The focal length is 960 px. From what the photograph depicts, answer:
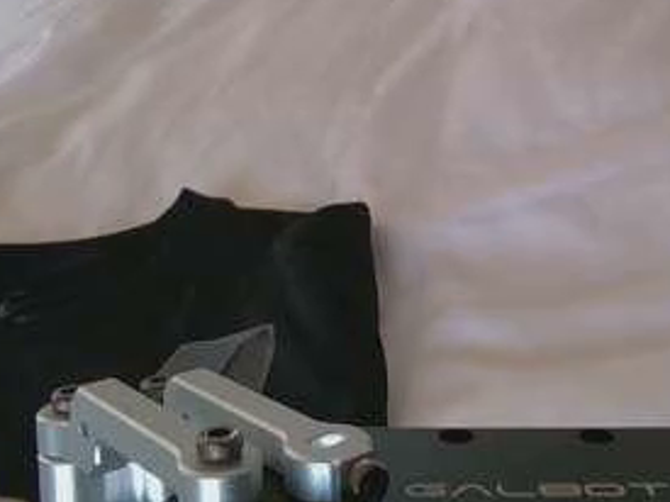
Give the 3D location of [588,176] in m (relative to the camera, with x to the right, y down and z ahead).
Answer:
(0.131, -0.038, 0.483)

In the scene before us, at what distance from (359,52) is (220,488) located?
0.57m

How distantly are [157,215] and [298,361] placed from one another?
0.19m

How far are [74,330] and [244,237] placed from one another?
0.09 meters

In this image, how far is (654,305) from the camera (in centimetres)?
39.5

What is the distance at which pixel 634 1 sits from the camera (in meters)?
0.62

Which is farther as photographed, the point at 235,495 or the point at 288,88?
the point at 288,88

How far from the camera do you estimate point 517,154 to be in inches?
20.36

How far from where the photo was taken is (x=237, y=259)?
0.50 m

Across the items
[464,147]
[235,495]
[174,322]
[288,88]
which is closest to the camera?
[235,495]

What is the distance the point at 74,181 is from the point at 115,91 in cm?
12.7

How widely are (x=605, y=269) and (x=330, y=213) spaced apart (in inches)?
5.36

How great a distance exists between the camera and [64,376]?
47.3 cm

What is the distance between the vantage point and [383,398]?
0.40 m

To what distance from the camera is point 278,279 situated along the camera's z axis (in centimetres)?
45.6

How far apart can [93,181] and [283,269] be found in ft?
0.72

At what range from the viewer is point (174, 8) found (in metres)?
0.86

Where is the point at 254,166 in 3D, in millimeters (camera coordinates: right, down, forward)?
(-47, -52, 584)

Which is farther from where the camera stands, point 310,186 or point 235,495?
point 310,186

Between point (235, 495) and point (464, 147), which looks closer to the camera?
point (235, 495)

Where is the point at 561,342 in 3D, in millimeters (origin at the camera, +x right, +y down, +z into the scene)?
(94, 38, 396)

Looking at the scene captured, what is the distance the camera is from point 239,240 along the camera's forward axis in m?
0.51

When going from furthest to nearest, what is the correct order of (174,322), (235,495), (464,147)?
(464,147), (174,322), (235,495)
